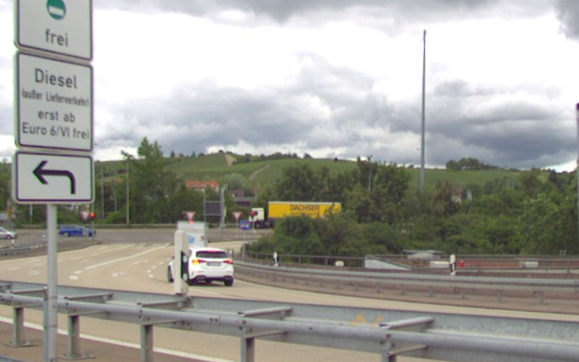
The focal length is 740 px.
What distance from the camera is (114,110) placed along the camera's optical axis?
6503 mm

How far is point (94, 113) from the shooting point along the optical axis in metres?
6.52

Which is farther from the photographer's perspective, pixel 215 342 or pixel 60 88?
pixel 215 342

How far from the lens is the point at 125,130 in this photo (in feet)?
21.2

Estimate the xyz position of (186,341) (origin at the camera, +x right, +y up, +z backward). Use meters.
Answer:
(-1.30, -1.98, -9.27)

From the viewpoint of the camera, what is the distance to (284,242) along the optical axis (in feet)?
225

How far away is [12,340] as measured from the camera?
8.39m

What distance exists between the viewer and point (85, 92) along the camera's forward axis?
21.2ft

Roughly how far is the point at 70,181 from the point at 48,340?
304cm

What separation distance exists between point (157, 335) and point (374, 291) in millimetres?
15166

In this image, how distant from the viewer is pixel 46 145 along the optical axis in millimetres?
6117

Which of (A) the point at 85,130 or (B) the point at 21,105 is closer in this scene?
(B) the point at 21,105

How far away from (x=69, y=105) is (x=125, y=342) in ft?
12.1

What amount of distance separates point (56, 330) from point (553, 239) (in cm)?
5782

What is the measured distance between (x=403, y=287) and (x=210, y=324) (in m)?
18.4

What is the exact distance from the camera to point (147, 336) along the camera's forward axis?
388 inches

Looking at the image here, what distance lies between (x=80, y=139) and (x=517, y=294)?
52.5 feet

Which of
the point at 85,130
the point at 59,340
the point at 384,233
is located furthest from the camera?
the point at 384,233

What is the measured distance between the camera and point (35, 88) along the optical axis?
606 centimetres

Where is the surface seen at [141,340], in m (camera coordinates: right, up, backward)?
(-1.87, -1.96, -9.30)

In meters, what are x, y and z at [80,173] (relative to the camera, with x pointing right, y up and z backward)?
(-1.76, 0.05, -6.34)

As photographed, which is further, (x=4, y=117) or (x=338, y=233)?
(x=338, y=233)

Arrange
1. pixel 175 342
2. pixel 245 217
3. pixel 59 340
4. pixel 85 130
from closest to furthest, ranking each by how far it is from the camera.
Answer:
1. pixel 85 130
2. pixel 59 340
3. pixel 175 342
4. pixel 245 217
